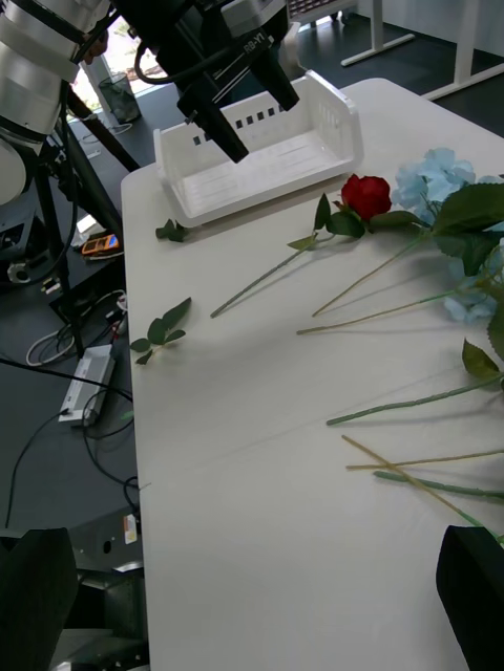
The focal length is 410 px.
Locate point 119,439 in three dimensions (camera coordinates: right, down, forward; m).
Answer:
(-0.456, 0.369, 1.473)

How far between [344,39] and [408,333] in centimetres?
400.0

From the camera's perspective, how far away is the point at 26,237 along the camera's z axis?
2.36m

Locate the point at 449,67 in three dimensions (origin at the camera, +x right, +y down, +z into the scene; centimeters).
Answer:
(129.8, -172.5, 260.6)

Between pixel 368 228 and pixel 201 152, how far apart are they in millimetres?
465

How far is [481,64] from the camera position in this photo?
8.102 ft

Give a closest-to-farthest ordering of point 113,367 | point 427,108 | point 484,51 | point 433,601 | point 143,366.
point 433,601
point 143,366
point 427,108
point 113,367
point 484,51

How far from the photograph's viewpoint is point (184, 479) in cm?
46.2

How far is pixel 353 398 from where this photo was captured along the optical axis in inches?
18.53

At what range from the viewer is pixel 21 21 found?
0.37 metres

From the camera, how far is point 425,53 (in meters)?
2.85

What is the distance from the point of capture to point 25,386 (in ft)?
5.90

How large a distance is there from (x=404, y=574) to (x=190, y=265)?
55.3cm

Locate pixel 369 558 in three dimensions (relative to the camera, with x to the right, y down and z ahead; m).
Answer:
(0.109, 0.197, 0.363)

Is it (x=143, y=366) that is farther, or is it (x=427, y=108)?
(x=427, y=108)

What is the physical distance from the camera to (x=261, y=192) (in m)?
0.74

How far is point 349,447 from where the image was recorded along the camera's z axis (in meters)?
0.43

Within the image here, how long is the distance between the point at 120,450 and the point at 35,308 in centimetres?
114.9

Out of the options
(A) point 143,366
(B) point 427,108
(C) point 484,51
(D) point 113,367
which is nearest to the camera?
(A) point 143,366

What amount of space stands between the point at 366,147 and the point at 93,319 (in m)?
1.50

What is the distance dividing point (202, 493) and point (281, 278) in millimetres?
341

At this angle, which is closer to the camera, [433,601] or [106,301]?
[433,601]

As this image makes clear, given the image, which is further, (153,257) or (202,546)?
(153,257)
